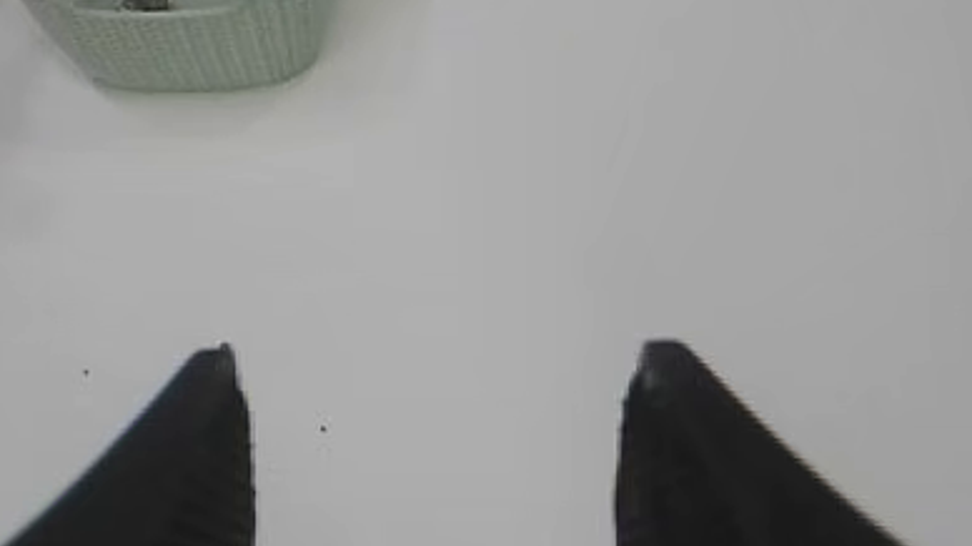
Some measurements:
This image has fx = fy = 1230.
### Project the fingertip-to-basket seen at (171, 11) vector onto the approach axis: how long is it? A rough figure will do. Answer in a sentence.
The forward offset of the basket seen at (171, 11) from the gripper's fingertips along the gripper's pointing direction is 17 in.

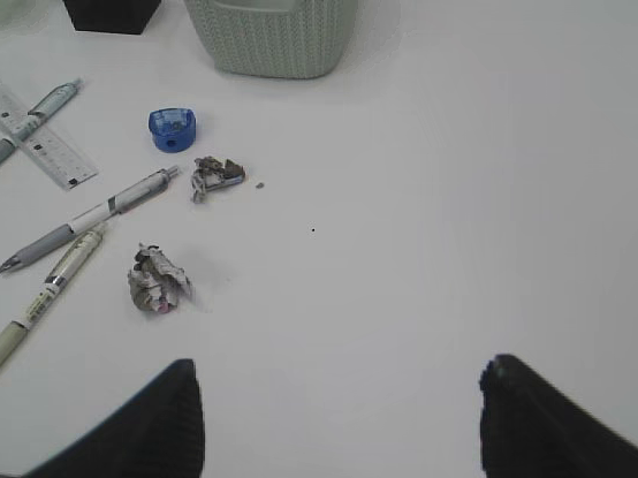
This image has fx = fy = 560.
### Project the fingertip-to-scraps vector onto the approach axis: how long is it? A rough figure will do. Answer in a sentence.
The forward offset of the scraps from the gripper's fingertips along the gripper's pointing direction is 9 in.

